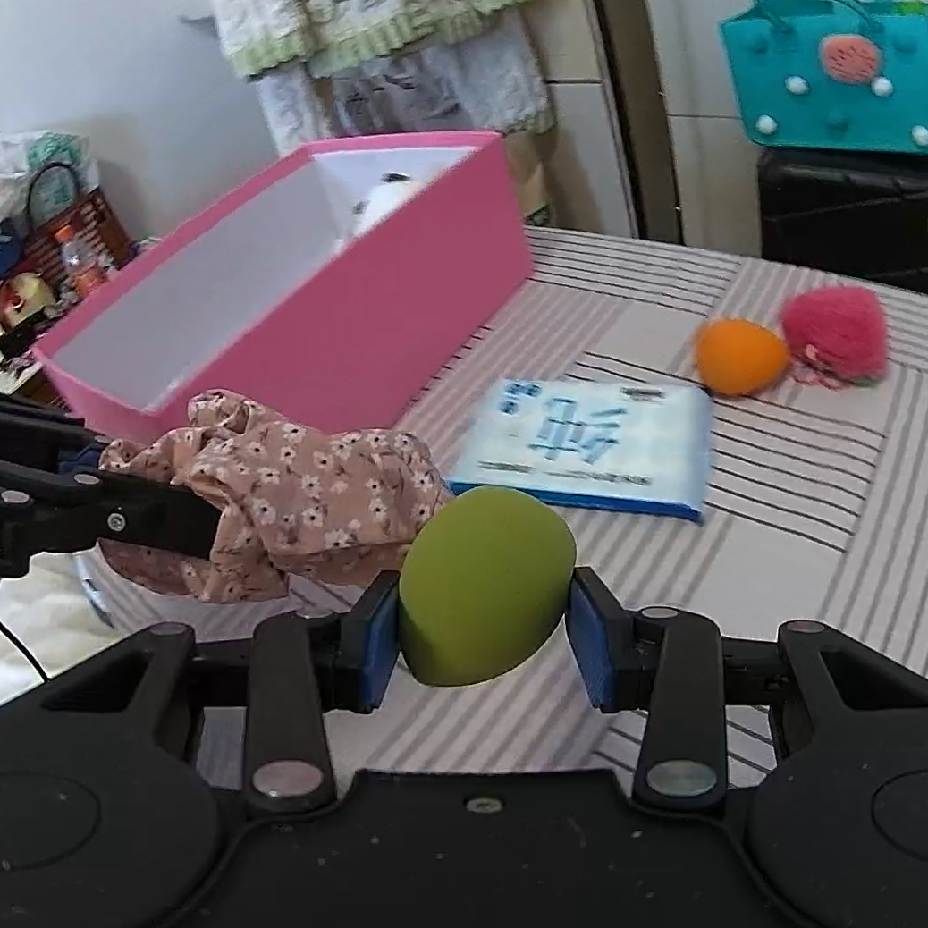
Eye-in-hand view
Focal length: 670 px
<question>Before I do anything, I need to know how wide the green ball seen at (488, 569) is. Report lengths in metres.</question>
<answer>0.03 m</answer>
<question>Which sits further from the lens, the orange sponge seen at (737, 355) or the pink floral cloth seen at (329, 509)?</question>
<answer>the orange sponge</answer>
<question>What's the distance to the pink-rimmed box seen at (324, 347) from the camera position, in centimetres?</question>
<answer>34 cm</answer>
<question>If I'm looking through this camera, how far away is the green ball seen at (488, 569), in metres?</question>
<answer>0.13 m</answer>
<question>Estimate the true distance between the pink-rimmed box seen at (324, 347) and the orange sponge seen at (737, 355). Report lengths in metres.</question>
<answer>0.21 m</answer>
